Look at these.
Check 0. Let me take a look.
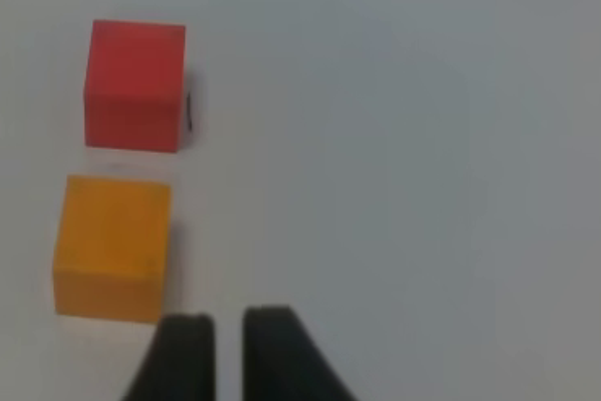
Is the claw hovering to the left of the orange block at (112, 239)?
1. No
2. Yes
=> 1
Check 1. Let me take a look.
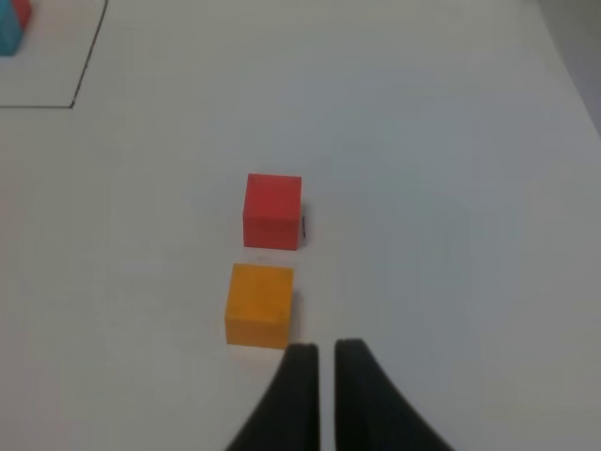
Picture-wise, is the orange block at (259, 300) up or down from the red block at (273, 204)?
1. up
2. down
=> 2
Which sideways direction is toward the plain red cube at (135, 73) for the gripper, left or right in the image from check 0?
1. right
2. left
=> 2
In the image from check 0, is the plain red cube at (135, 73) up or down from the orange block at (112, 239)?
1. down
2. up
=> 2
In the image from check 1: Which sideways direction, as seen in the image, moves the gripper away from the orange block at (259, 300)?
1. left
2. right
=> 2
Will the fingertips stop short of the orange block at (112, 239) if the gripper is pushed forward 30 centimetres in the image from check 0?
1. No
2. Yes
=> 1
